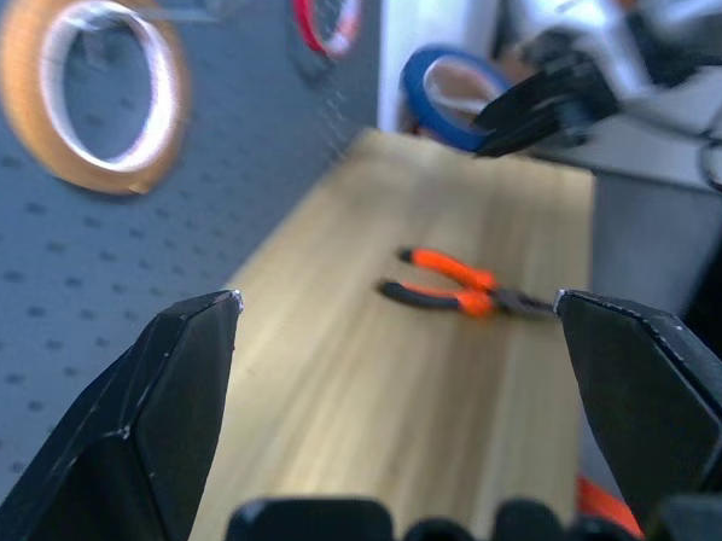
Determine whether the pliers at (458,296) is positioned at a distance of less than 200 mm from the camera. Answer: No.
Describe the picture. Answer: Two dark gripper fingers frame a wooden work surface with a pair of pliers on it, beside a grey pegboard with hanging rolls of tape, while another robot gripper holds a roll of tape in the background.
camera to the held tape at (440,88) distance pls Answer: Around 360 mm.
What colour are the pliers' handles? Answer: The handles are orange and black.
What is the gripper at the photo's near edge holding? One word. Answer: Nothing
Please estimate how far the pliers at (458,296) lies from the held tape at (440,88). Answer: Around 162 mm.
